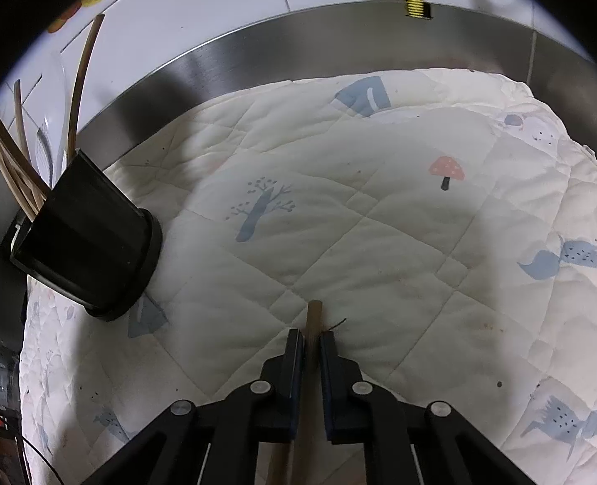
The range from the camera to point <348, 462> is 82 millimeters.
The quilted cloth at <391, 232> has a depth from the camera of 142 millimeters.
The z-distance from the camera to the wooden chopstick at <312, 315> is 126 millimeters.
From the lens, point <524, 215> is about 119 millimeters away.
